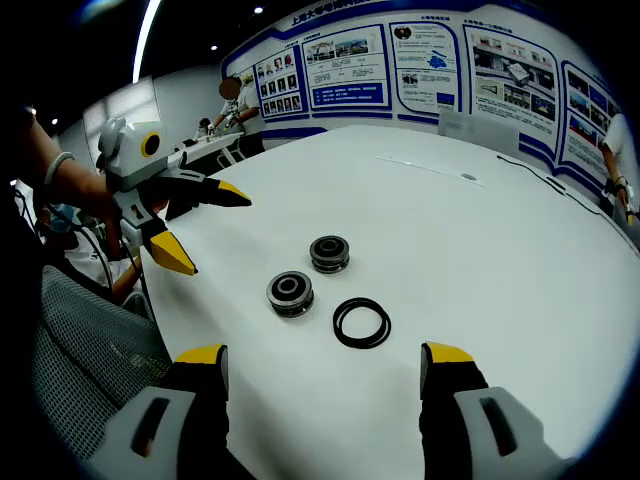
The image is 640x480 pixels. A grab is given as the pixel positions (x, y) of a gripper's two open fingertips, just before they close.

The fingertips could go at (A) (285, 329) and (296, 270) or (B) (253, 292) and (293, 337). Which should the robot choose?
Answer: A

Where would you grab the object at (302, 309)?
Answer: [[260, 307], [323, 286]]

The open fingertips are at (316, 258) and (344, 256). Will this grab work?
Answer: No

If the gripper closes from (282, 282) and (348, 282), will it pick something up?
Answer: No

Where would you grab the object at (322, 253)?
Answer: [[302, 260], [358, 254]]

